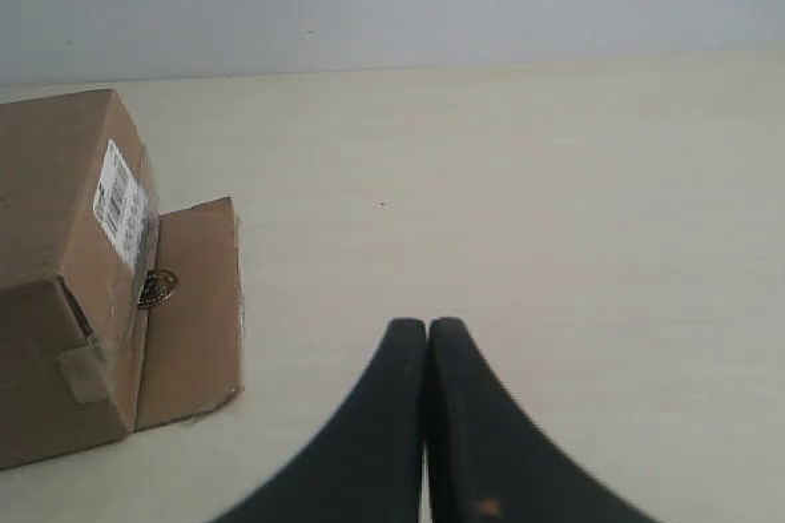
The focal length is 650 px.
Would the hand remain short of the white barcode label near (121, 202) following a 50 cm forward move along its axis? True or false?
false
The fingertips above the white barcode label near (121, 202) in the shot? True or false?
false
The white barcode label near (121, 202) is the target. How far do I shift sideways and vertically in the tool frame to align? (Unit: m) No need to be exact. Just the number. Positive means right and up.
[-0.16, -0.06]
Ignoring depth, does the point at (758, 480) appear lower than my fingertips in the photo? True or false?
true
